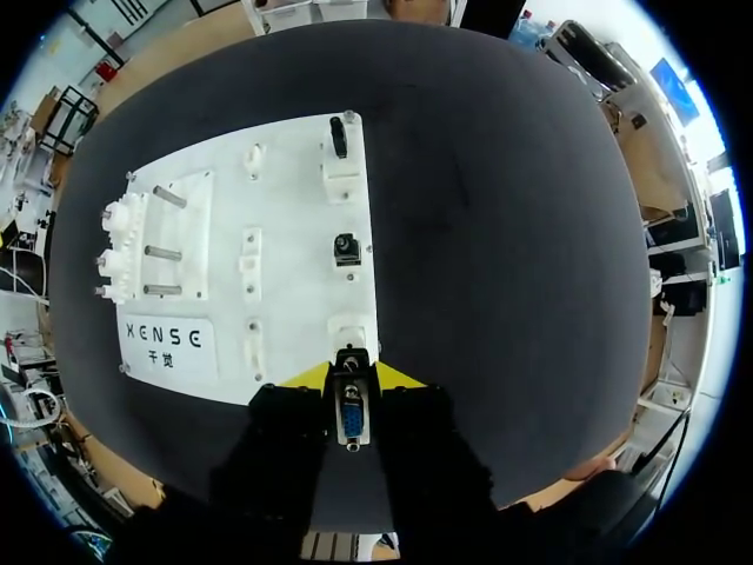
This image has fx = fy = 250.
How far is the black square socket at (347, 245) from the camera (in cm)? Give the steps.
Physical span ≈ 2.1 cm
Edges: (347, 233), (347, 265)
Span in the image = 265 - 233 = 32 px
Depth = focal length × physical span / span in the image = 250 × 2.1 / 32 = 16.4 cm
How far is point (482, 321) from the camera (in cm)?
18.9
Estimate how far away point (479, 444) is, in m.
0.180
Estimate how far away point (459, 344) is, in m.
0.188
